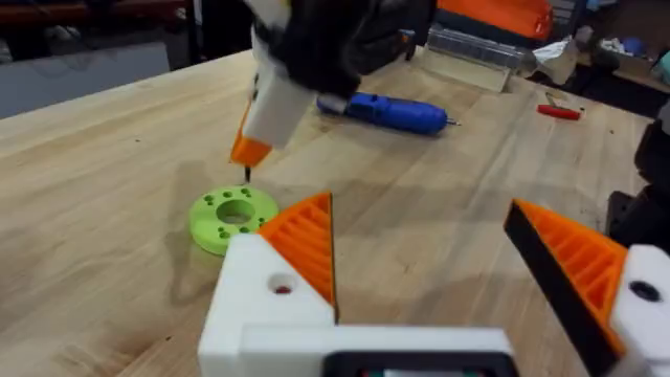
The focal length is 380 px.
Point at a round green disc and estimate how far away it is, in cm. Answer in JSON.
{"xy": [231, 211], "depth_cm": 40.6}
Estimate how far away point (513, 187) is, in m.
0.529
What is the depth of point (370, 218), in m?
0.437
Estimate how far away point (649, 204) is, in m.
0.390
